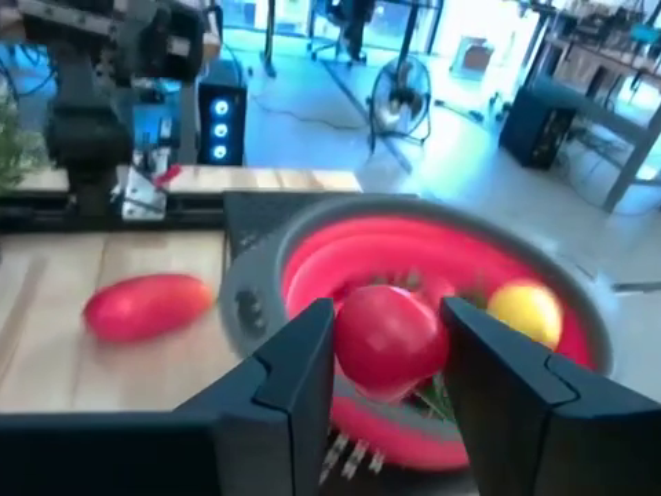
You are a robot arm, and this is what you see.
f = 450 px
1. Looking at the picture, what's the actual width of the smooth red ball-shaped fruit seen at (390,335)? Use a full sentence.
In reality, the smooth red ball-shaped fruit seen at (390,335) is 2.3 centimetres wide.
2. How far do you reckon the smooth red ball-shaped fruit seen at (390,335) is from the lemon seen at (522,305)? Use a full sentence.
The real-world distance between the smooth red ball-shaped fruit seen at (390,335) and the lemon seen at (522,305) is approximately 20.1 centimetres.
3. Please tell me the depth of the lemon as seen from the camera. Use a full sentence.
The distance between the camera and the lemon comes out to 26.9 centimetres.
